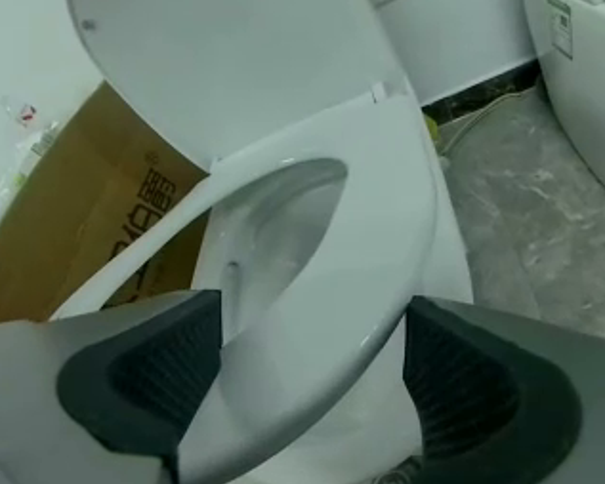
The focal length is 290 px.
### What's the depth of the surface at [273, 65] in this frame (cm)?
Around 30.0 cm.

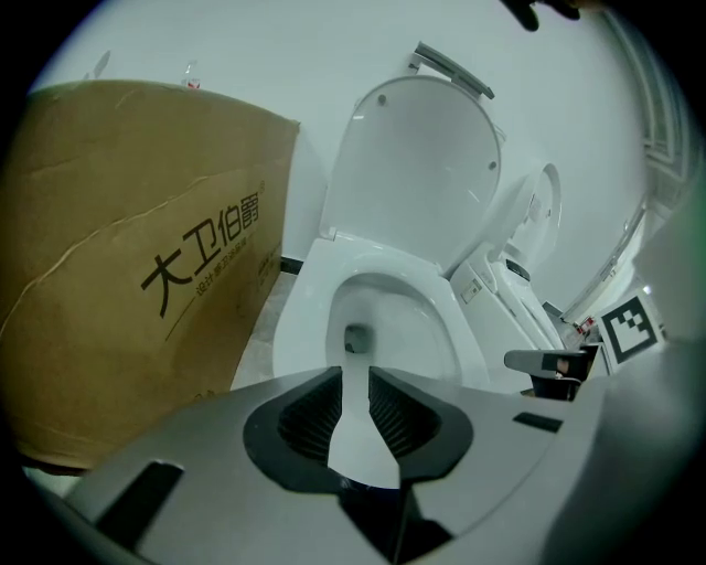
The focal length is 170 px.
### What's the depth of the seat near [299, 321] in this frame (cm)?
Around 20.7 cm.

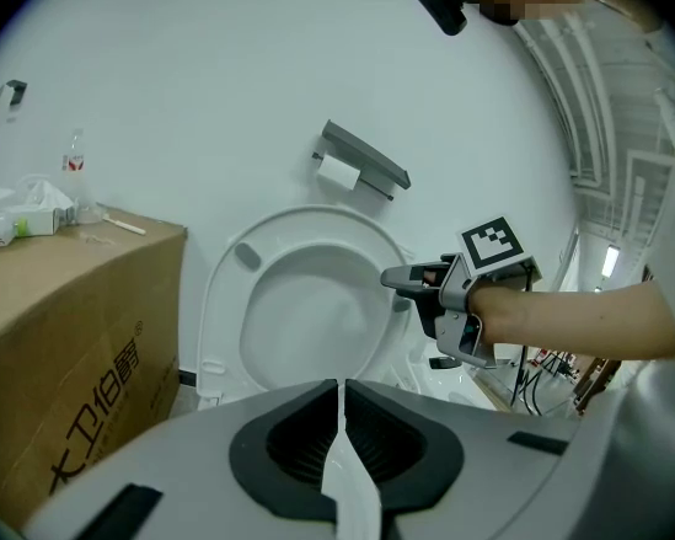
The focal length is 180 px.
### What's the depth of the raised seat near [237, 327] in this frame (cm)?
Around 26.9 cm.

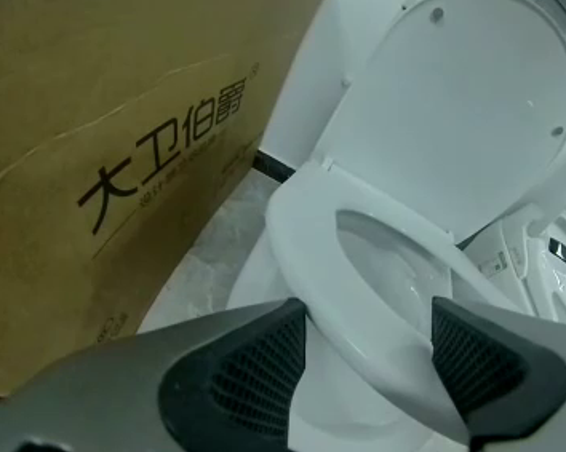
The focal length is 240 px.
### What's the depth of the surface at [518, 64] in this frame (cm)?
Around 17.1 cm.

